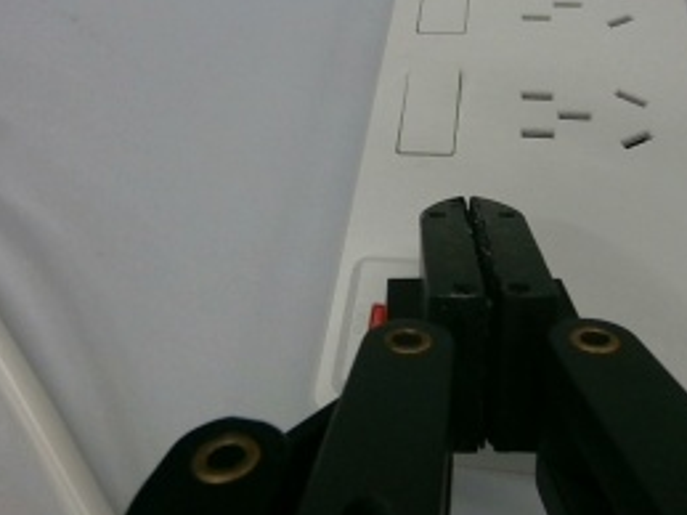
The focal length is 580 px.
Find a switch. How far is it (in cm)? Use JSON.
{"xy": [433, 91], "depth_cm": 14.8}
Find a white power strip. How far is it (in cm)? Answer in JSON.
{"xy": [542, 110], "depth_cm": 14.2}
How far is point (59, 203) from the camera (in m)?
0.17
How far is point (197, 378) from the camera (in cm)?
13.3
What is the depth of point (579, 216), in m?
0.12
